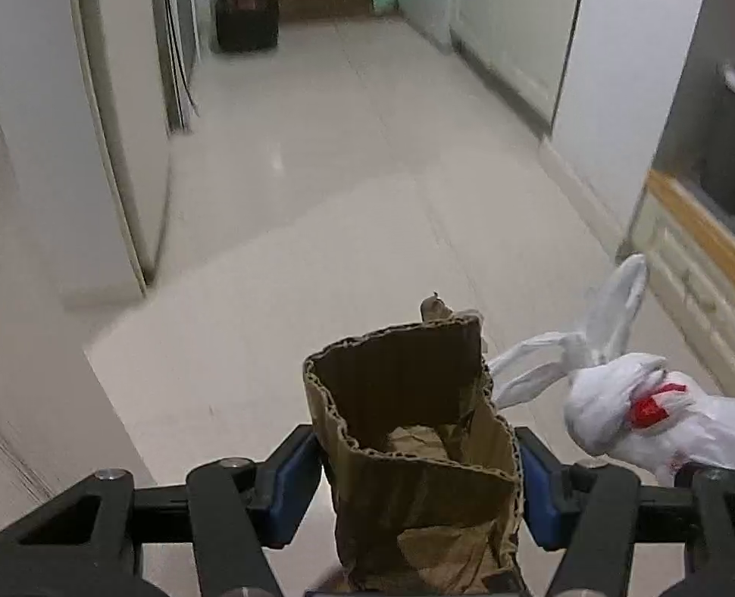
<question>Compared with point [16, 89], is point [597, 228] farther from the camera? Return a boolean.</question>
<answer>True</answer>
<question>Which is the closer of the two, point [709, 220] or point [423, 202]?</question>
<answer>Point [709, 220].</answer>
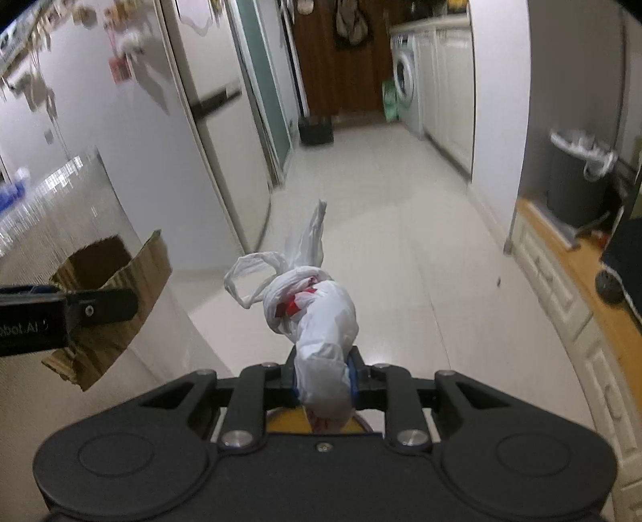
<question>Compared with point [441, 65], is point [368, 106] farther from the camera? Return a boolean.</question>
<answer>True</answer>
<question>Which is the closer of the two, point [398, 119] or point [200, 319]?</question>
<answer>Point [200, 319].</answer>
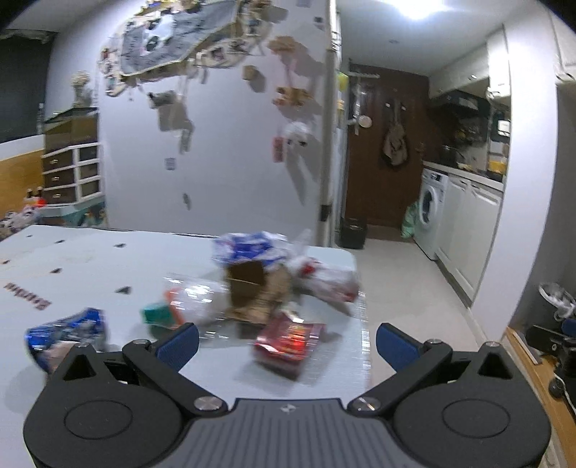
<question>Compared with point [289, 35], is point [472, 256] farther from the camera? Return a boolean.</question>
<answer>True</answer>
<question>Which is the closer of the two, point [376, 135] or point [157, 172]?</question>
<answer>Point [157, 172].</answer>
